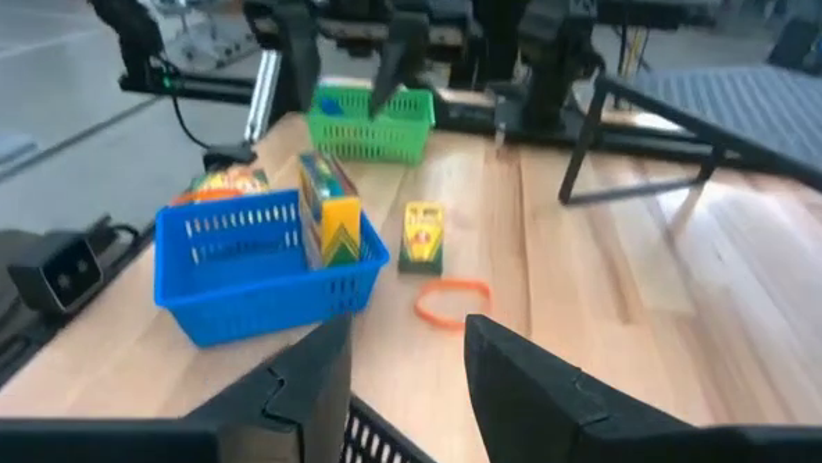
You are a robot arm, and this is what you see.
> How far away from the fingertips is the yellow-green crayon box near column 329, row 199 in inches?
~7.6 inches
> how far ahead of the gripper tips is the green tray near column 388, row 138 along its axis
In inches, please.
~17.5 inches
